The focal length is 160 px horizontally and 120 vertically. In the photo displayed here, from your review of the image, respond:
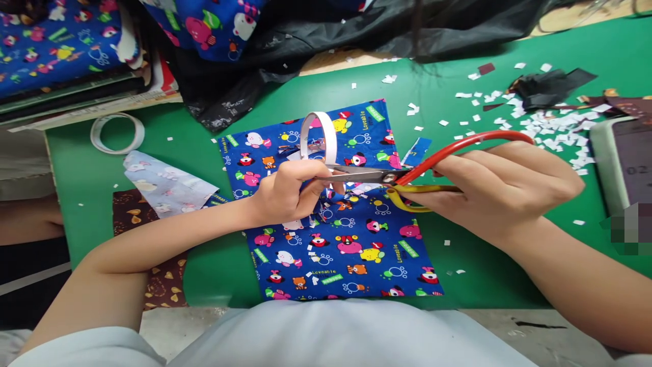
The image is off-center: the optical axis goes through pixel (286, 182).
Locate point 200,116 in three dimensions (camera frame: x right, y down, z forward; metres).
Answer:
(-0.123, -0.125, 0.231)

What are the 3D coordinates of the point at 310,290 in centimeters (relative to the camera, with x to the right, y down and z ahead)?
(3.0, 18.1, 20.7)

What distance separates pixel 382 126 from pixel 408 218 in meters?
0.142

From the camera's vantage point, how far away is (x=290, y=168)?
104 mm

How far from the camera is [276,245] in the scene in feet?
0.705

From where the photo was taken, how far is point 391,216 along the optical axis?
0.629ft

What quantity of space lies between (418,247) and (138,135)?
1.396ft

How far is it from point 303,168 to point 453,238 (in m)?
0.232

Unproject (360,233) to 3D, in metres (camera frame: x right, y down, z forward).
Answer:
(0.090, 0.081, 0.199)

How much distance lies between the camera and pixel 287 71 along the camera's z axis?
8.08 inches

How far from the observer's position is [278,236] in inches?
8.46

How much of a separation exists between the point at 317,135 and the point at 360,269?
8.77 inches

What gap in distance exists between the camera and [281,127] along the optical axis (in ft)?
0.673

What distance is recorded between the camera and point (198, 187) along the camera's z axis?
22.0 cm

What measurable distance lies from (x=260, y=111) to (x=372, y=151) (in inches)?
6.20

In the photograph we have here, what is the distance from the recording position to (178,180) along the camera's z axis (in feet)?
0.704

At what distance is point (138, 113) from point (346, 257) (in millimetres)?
404

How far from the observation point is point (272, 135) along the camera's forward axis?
0.208 metres
